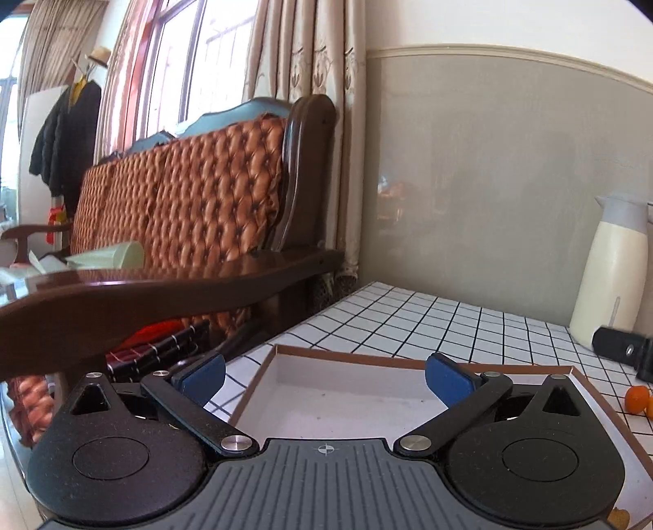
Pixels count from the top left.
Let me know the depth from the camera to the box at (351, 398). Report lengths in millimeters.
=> 283 mm
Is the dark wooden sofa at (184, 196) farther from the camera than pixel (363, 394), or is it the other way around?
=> The dark wooden sofa at (184, 196)
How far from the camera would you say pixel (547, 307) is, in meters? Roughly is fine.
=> 0.51 m
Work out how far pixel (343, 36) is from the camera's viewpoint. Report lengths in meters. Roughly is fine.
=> 0.56 m
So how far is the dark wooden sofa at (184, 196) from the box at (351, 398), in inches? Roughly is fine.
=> 26 in
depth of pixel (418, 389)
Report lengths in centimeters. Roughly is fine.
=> 28 cm
